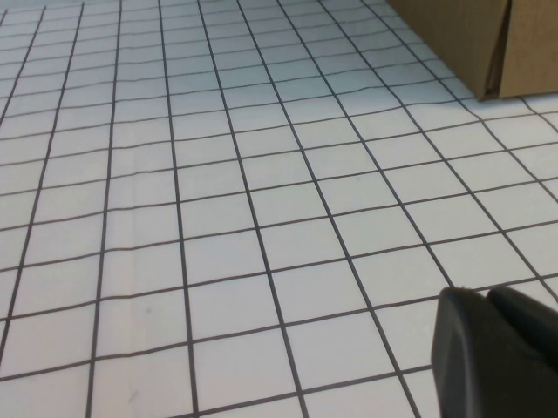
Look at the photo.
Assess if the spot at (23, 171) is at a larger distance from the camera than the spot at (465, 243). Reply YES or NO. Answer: YES
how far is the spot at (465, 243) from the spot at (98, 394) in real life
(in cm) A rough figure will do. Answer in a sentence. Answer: From the spot at (98, 394) to the spot at (465, 243) it is 21 cm.
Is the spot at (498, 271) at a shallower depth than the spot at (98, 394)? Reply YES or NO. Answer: NO
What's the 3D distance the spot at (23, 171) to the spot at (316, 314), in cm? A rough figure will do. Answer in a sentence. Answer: A straight line from the spot at (23, 171) to the spot at (316, 314) would be 24 cm long.
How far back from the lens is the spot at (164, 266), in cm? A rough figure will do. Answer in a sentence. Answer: The z-distance from the camera to the spot at (164, 266) is 30 cm.
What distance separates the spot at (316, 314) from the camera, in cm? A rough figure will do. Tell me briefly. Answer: The depth of the spot at (316, 314) is 27 cm.
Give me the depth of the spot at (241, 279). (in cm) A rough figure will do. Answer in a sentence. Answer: From the lens, the spot at (241, 279) is about 29 cm away.
